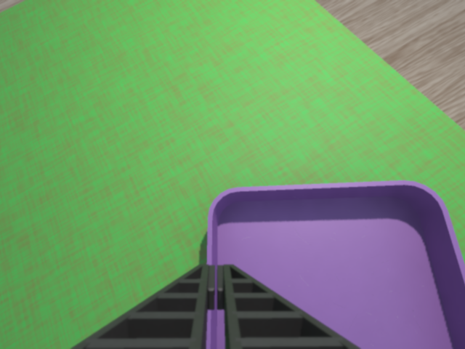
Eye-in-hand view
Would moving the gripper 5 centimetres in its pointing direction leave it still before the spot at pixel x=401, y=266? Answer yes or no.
Yes
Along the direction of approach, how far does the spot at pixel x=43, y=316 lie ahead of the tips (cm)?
11.5
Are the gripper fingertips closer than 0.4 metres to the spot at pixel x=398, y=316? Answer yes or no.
Yes
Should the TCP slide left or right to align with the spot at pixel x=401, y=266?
right
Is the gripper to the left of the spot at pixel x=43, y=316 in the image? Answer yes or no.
No
